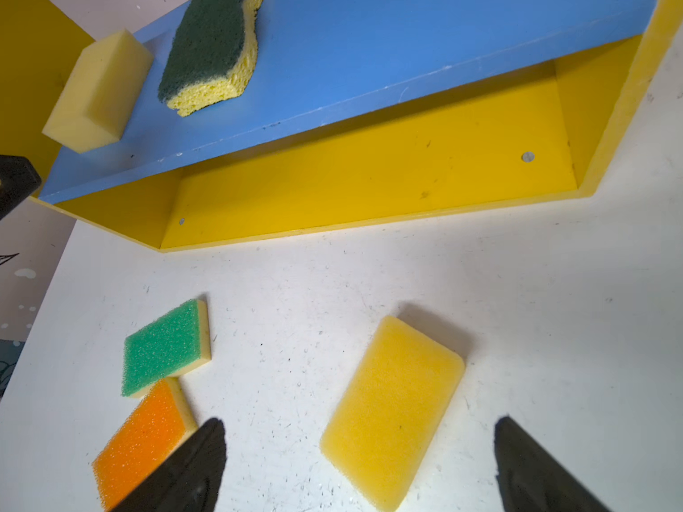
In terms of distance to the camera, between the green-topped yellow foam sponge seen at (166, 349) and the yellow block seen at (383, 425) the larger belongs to the green-topped yellow foam sponge.
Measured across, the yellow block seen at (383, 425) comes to 0.069 m.
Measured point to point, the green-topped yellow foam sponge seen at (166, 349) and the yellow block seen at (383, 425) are 0.265 m apart.
